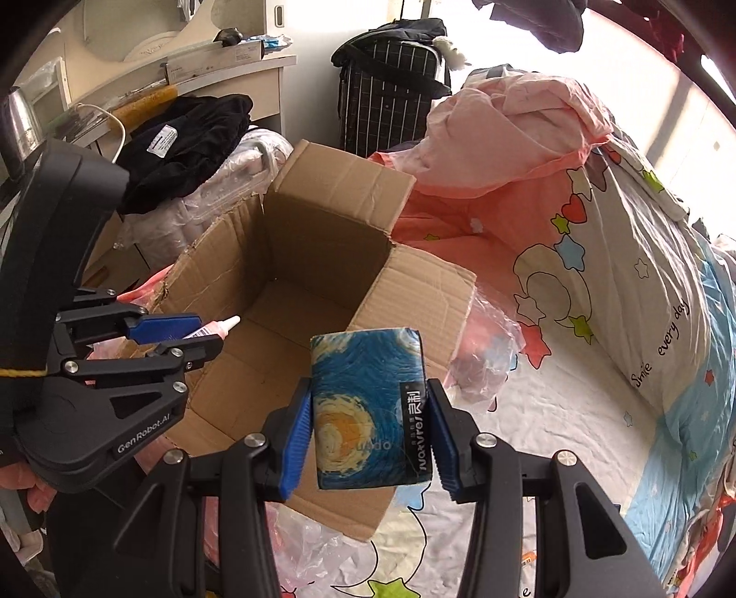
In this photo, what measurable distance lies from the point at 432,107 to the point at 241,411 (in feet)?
2.912

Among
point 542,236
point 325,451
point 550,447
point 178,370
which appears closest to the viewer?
point 325,451

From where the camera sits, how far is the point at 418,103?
0.644 meters

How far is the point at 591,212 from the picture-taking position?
0.324 m

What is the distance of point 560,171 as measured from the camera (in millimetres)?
324

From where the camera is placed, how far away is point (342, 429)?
0.096 meters

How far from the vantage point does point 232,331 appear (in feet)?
1.153

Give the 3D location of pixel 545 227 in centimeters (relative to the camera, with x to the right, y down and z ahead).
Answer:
(29.8, -14.7, 39.1)

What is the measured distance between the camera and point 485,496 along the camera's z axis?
5.4 cm

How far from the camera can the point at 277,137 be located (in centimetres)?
45.6

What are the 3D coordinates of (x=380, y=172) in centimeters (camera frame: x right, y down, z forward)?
(1.2, -15.2, 27.4)

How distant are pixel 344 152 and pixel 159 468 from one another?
319mm

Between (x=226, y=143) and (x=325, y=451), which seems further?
(x=226, y=143)

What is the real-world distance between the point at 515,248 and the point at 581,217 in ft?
0.481

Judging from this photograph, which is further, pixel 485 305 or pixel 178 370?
pixel 485 305

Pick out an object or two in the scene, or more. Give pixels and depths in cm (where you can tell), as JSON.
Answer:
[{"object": "cartoon-print quilt", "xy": [621, 285]}, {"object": "white desk", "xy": [264, 83], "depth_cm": 44.3}]

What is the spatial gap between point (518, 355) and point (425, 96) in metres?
0.731

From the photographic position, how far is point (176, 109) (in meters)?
0.329
